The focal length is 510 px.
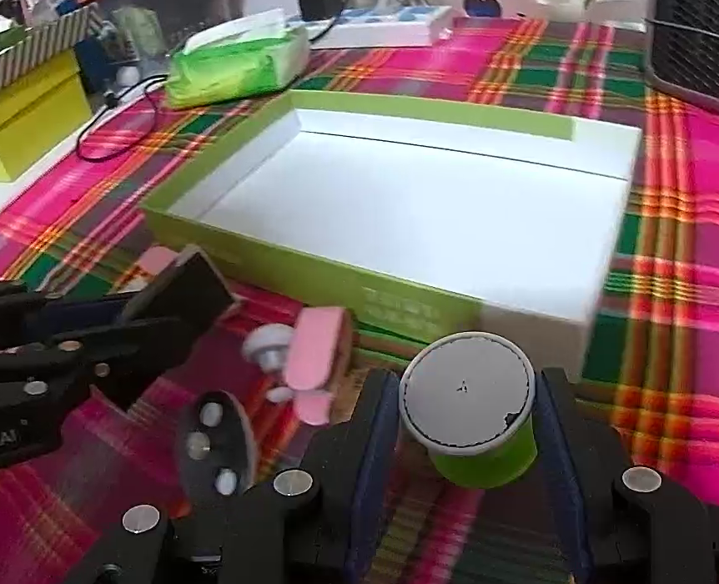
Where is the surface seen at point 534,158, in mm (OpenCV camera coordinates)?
(100, -78, 280)

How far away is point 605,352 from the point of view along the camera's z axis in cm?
18.5

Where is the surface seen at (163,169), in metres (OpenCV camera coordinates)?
(-0.161, -0.093, 0.384)

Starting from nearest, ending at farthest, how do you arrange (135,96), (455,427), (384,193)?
(455,427) < (384,193) < (135,96)

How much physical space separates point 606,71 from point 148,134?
16.49 inches

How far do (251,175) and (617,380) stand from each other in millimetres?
260

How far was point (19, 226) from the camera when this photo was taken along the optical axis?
0.382 m

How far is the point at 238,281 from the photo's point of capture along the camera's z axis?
10.21 inches

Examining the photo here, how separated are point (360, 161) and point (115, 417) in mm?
210

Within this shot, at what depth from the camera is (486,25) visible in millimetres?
502

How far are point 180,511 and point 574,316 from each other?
178 mm

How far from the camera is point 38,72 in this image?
0.458m

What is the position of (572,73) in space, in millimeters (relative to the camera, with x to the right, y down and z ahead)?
(175, -186, 379)

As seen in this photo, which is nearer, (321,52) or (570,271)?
(570,271)

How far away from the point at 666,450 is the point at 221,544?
0.149 meters

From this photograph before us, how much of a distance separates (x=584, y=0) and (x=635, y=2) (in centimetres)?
5.8

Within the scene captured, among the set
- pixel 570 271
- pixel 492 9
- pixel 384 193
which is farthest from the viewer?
pixel 492 9

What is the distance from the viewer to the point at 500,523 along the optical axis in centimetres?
15.0

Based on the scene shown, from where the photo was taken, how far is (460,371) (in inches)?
4.79

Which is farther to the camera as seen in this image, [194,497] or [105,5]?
[105,5]

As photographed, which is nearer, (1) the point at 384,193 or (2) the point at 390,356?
(2) the point at 390,356

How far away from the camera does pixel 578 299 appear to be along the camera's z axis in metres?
0.206

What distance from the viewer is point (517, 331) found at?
175 millimetres
